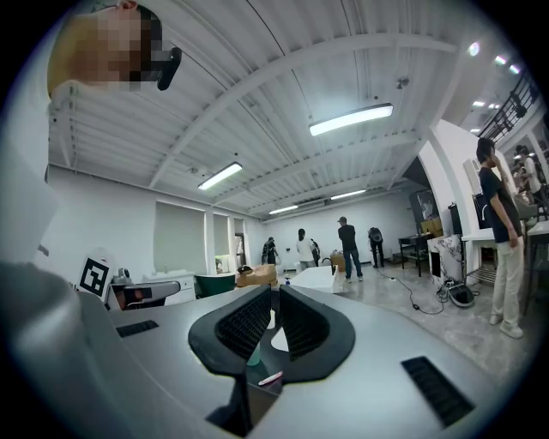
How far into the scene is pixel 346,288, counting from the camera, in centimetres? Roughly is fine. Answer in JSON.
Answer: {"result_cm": 245}
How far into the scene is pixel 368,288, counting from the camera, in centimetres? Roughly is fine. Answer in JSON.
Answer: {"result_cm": 216}
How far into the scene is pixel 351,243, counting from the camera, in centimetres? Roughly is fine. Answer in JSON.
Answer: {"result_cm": 293}
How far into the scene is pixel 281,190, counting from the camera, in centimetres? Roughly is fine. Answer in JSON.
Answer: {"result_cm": 398}
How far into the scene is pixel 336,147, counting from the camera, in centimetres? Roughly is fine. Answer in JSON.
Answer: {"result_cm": 227}
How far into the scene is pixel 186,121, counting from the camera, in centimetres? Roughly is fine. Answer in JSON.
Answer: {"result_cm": 129}
